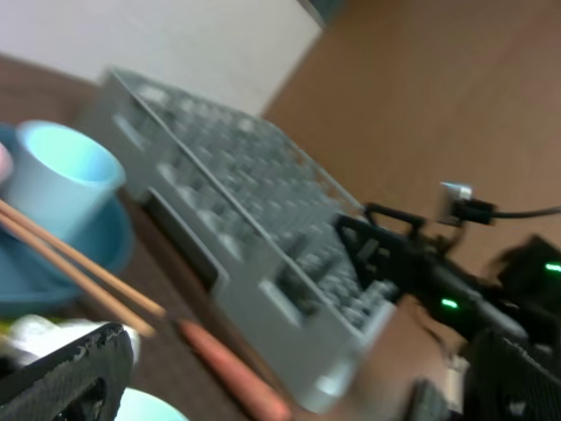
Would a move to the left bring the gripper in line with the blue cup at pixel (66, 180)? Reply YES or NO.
YES.
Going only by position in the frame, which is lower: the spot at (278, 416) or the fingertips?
The spot at (278, 416).
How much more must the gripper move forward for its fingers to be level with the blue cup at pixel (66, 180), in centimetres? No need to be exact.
19 centimetres.
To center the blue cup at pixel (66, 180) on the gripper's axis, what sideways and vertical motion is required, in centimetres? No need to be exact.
Left by 18 centimetres and down by 3 centimetres.
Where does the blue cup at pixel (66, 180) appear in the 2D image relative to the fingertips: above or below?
Above.
